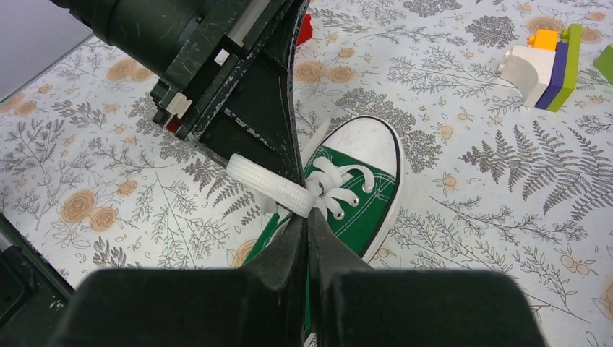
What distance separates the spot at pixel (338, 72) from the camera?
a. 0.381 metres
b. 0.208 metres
a
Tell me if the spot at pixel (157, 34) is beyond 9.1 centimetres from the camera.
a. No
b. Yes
b
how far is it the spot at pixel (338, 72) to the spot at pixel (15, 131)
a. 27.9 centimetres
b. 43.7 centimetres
b
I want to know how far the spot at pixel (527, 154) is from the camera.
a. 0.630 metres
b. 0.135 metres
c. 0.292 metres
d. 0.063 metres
c
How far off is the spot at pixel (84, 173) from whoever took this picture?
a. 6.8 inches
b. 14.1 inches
b
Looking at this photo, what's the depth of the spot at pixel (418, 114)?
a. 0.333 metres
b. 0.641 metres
a
